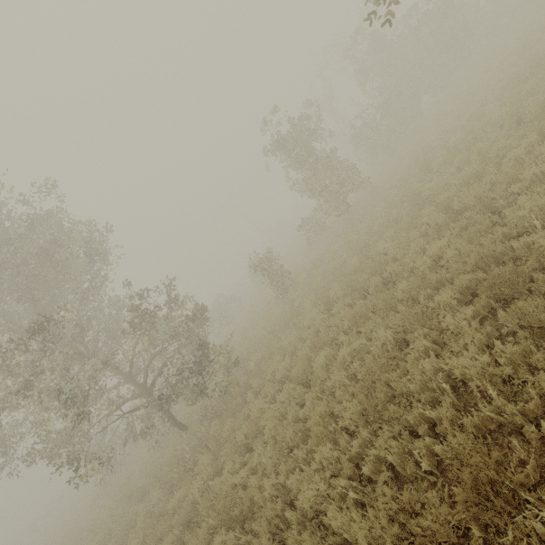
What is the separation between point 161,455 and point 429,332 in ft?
46.2

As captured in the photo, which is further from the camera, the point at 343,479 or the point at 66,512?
the point at 66,512

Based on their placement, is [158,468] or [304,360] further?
[158,468]

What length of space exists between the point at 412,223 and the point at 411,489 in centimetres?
709

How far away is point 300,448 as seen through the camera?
5803mm

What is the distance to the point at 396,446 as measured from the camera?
12.8 ft

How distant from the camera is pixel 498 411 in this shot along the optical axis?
336cm

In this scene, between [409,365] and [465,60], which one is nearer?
[409,365]

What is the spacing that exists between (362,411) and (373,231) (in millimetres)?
8179

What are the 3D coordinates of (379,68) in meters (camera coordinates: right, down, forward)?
(7.30, -13.90, 19.59)

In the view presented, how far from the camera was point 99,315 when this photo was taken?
1530 centimetres

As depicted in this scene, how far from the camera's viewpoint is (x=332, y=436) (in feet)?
17.3

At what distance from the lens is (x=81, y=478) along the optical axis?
29.8 ft

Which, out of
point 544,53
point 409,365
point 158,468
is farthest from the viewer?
point 158,468

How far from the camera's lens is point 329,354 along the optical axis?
722 cm

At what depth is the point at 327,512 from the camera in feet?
14.1

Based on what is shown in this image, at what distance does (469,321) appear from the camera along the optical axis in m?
4.78

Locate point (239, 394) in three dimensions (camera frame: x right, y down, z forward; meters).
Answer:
(-1.22, 4.58, 10.80)

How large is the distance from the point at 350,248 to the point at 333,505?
31.0ft

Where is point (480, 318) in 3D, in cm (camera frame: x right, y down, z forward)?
(348, 76, 474)

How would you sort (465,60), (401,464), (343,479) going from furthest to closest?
1. (465,60)
2. (343,479)
3. (401,464)

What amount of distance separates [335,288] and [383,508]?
6.80 meters
